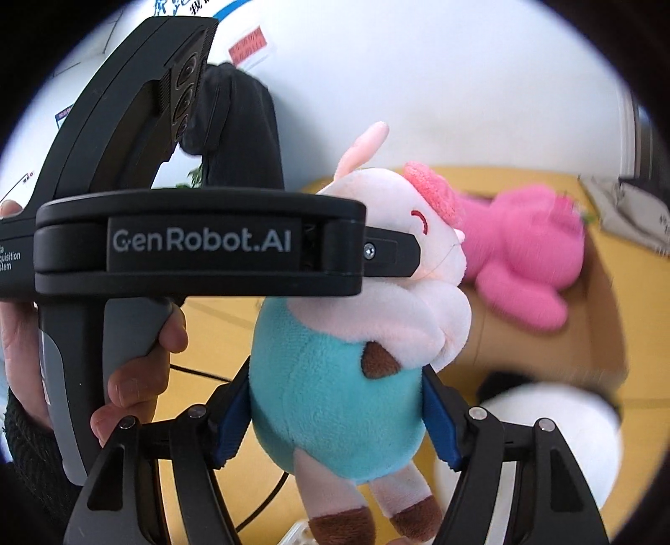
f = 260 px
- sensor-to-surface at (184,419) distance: 6.8 cm.
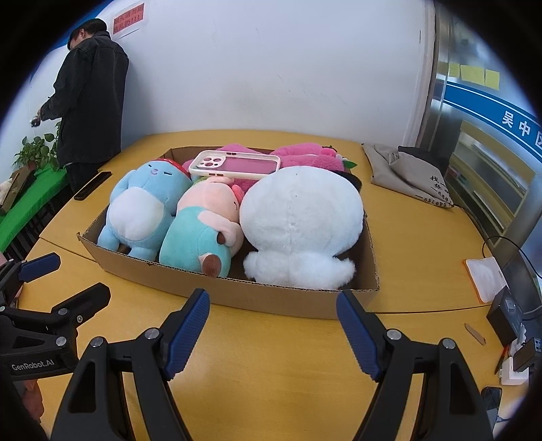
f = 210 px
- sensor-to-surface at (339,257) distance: 25.4 cm.
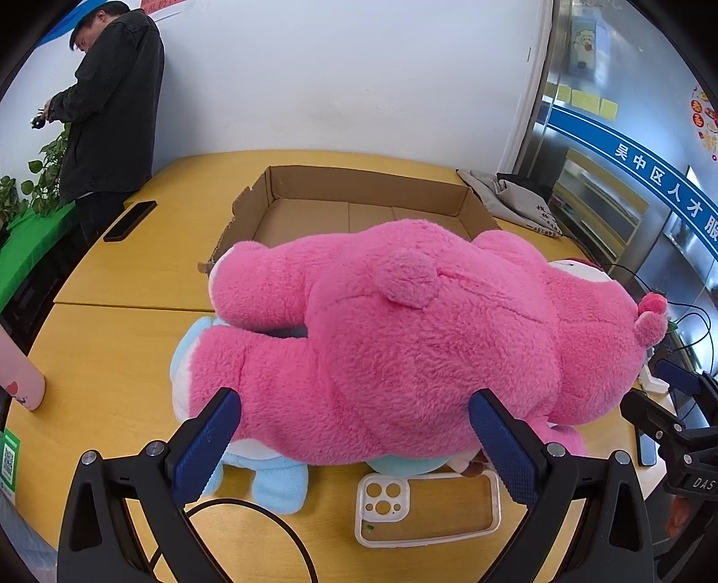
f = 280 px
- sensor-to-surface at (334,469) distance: 23.2 cm.
